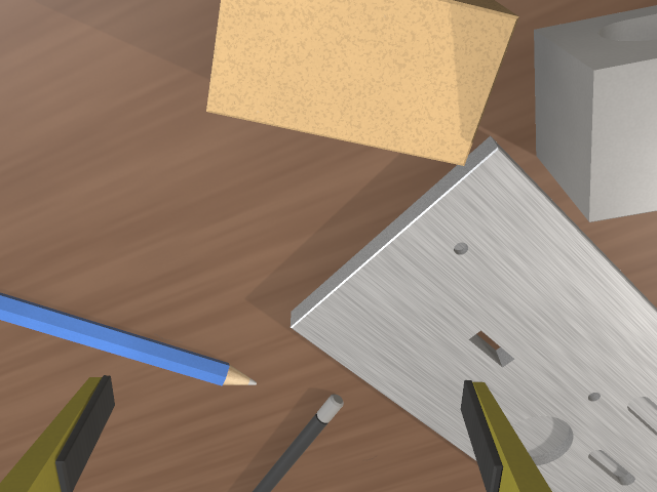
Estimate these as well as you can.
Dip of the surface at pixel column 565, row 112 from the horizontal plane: 90 degrees
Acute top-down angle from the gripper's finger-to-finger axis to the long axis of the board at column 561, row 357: 42 degrees
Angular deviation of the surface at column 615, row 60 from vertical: 1 degree
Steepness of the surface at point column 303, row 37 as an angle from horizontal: 0 degrees
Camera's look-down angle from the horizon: 59 degrees
